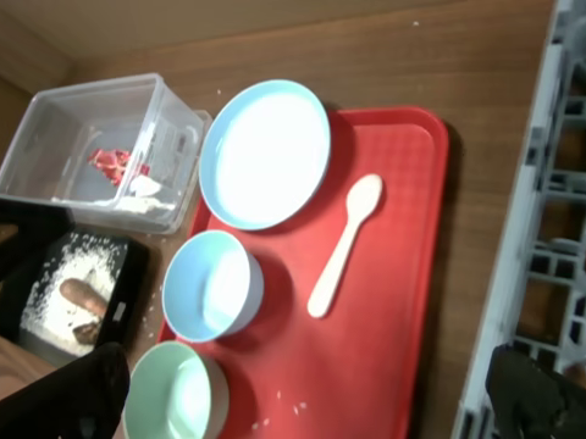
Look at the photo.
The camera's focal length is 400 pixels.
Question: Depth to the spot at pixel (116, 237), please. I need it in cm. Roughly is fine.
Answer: ~59 centimeters

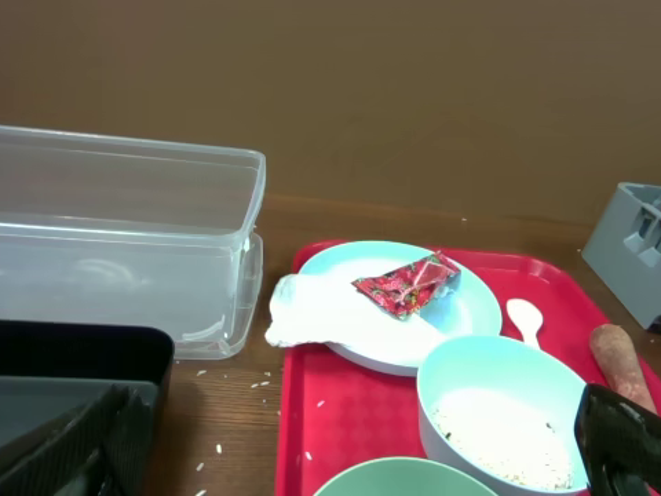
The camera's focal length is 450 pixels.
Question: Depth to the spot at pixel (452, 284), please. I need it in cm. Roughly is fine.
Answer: ~43 centimeters

